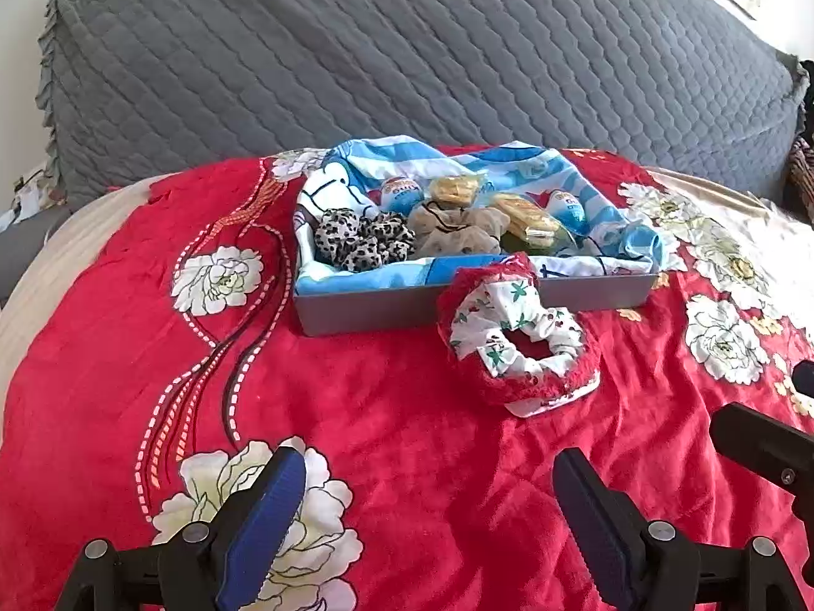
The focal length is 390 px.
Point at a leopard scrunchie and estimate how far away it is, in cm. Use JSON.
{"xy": [364, 240], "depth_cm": 28.4}
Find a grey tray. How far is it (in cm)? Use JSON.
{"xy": [376, 305], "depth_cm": 26.8}
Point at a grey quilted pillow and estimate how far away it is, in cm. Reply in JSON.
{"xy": [408, 33], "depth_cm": 48.9}
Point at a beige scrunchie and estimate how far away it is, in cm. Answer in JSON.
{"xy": [458, 230], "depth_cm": 28.8}
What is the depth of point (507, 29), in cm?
51.1
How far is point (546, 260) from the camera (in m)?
0.277
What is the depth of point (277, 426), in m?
0.225
